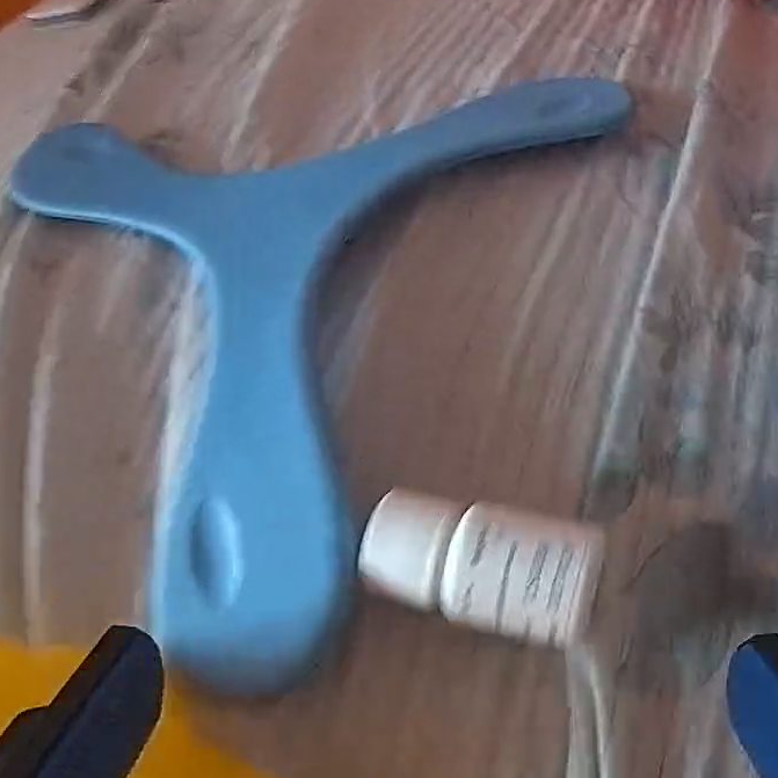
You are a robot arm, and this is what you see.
[request] What is the longest measurement of the white bottle @ (515, 573)? A rough figure will do.
[reply] 5 cm or so.
[request] Is the white bottle @ (515, 573) more than 1.2 cm in width?
[reply] yep
[request] Please report the distance between the lens and the white bottle @ (515, 573). A rough figure will do.
[reply] Its depth is about 14 cm.
